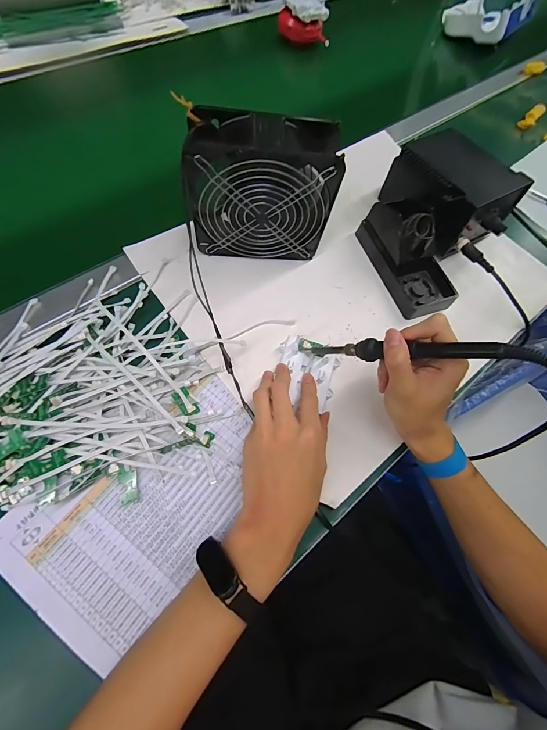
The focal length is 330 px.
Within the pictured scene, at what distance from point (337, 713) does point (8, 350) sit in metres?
0.506

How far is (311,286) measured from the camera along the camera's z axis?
0.424 meters

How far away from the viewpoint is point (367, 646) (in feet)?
1.407

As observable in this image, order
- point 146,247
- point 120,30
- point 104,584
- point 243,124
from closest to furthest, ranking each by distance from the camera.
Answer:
1. point 104,584
2. point 243,124
3. point 146,247
4. point 120,30

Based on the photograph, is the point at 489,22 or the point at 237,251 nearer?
the point at 237,251

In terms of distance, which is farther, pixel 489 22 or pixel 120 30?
pixel 489 22

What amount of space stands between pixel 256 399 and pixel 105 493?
6.42 inches

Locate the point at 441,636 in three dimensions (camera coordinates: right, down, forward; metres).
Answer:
(0.361, 0.582, 0.707)

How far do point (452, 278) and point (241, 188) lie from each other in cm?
32.3

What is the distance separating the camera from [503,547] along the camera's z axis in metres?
0.322

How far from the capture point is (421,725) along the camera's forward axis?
31.5cm

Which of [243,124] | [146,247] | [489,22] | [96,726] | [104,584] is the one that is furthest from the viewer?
[489,22]

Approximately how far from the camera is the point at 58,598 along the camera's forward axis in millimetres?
269

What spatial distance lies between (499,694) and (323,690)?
1.654 ft

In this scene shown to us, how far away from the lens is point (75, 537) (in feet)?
0.946

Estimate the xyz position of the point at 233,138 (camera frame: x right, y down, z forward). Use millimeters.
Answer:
(-39, -221, 314)

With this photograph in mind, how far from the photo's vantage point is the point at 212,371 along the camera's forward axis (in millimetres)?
359

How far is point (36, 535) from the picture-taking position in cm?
28.6

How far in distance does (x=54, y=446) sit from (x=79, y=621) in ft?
0.463

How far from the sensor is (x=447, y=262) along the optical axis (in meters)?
0.459

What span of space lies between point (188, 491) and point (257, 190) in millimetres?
304

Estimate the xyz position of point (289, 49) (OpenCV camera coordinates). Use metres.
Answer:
(0.038, -0.741, 0.753)

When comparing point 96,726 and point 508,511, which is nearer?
point 96,726
